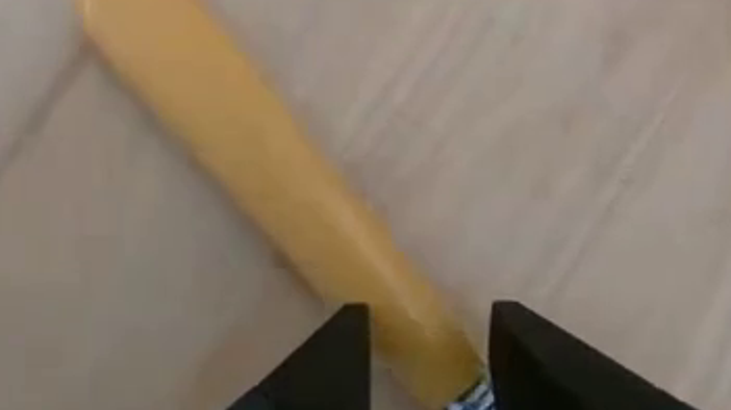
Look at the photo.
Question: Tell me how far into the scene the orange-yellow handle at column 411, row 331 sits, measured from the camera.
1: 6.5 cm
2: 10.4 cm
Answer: 2

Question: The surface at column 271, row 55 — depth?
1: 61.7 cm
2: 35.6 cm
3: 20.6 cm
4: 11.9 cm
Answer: 4

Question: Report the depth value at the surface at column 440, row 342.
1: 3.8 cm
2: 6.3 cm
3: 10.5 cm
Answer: 3

